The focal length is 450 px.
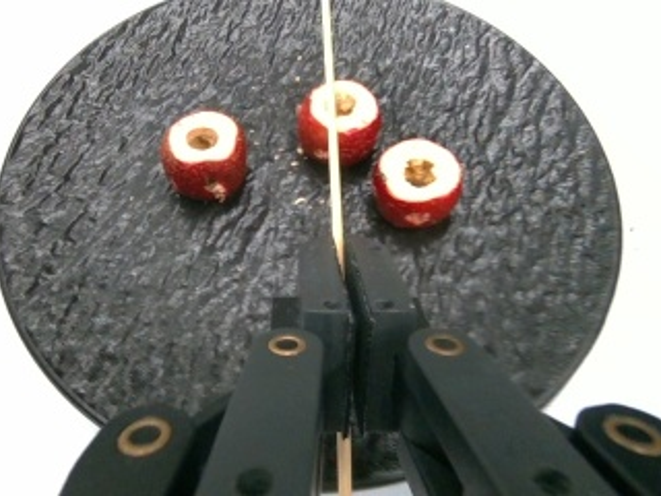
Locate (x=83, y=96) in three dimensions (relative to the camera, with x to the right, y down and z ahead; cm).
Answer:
(-9.5, -5.9, 16.5)

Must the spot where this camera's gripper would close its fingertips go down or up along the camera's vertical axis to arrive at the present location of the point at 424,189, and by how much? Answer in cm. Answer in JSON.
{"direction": "up", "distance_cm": 2.6}

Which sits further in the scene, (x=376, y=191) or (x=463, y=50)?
(x=463, y=50)

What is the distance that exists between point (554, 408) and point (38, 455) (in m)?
0.15

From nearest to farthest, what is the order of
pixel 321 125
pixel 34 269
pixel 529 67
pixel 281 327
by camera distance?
pixel 281 327 < pixel 34 269 < pixel 321 125 < pixel 529 67

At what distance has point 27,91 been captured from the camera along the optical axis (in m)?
0.19

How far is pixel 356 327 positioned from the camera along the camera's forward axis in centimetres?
8.6

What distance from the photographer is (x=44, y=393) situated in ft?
0.43

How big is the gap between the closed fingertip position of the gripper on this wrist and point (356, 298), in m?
0.03

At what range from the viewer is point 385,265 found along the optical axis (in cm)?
9.2

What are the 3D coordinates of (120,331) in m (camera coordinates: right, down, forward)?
(-0.061, 0.024, 0.125)

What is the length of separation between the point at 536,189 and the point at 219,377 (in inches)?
4.87

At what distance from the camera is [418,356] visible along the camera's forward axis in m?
0.07

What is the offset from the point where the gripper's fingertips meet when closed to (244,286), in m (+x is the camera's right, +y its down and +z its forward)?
(-0.028, 0.005, 0.028)

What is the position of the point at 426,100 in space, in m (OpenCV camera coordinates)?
(0.039, -0.060, 0.186)

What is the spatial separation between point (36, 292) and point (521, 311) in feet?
0.47

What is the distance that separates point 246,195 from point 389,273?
0.09m

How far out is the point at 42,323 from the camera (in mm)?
120

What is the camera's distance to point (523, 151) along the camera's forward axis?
0.560ft

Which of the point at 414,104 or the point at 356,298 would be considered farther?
the point at 414,104

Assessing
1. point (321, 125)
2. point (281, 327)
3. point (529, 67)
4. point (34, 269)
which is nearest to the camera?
point (281, 327)

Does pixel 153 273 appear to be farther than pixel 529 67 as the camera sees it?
No

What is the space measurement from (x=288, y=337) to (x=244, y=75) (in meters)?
0.15

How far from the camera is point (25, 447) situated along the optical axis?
12.4 centimetres

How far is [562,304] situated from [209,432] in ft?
0.38

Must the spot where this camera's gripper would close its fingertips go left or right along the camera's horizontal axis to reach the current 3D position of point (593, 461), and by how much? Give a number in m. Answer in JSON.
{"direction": "right", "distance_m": 0.033}

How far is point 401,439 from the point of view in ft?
0.26
